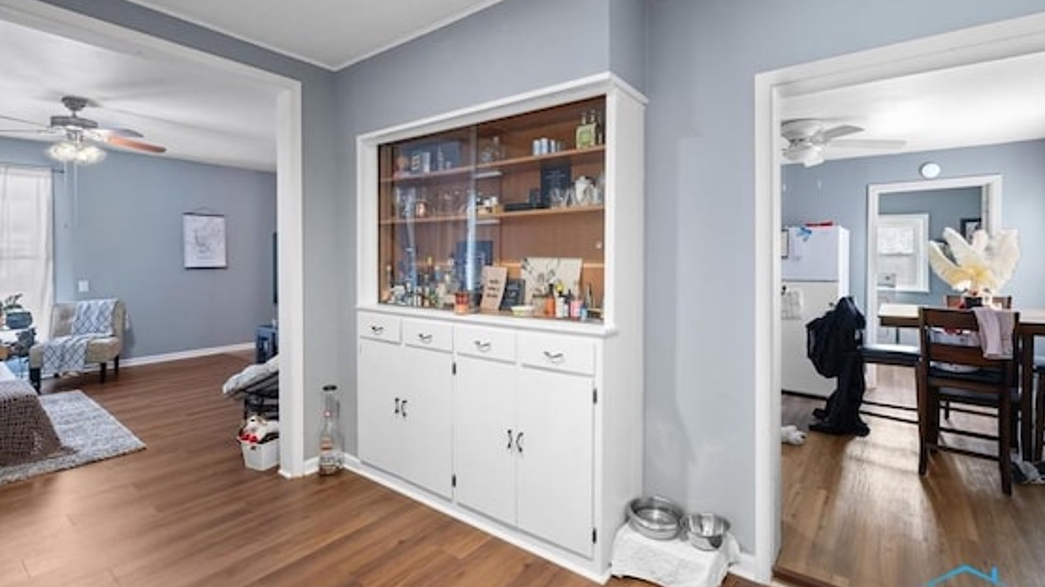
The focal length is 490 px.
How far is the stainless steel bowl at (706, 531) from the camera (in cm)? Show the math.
Edge pixels: (683, 531), (729, 531)
Actual size ≈ 20.4 cm
Apparent size = 729 - 683 = 46 px
Distance = focal length * actual size / apparent size = 490 * 20.4 / 46 = 217.3 cm
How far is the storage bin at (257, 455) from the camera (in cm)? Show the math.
Edge pixels: (242, 455), (279, 455)
Actual size ≈ 24.3 cm
Apparent size = 279 - 242 = 37 px
Distance = focal length * actual size / apparent size = 490 * 24.3 / 37 = 321.8 cm
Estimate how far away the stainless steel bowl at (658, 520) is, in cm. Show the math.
Edge pixels: (625, 517), (684, 517)
Actual size ≈ 27.3 cm
Apparent size = 684 - 625 = 59 px
Distance = focal length * actual size / apparent size = 490 * 27.3 / 59 = 226.7 cm
